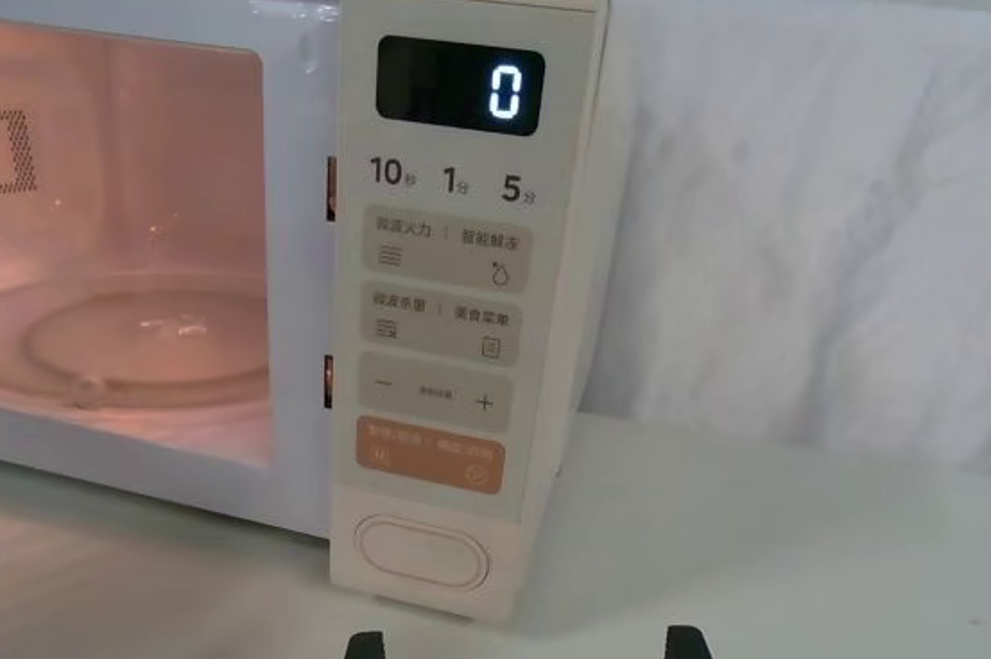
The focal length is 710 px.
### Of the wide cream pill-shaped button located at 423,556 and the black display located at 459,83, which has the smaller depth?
In the comparison between the wide cream pill-shaped button located at 423,556 and the black display located at 459,83, the closer to the camera is the black display.

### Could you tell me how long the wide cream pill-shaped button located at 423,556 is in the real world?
The true length of the wide cream pill-shaped button located at 423,556, not its pixel size, is 58 millimeters.

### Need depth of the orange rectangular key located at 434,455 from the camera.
Seen from the camera, the orange rectangular key located at 434,455 lies at a depth of 271 millimeters.

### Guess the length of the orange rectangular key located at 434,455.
The object referred to as the orange rectangular key located at 434,455 is roughly 59 millimeters long.

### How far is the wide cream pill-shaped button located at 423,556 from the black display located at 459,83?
The estimated distance from the black display located at 459,83 to the wide cream pill-shaped button located at 423,556 is 178 millimeters.

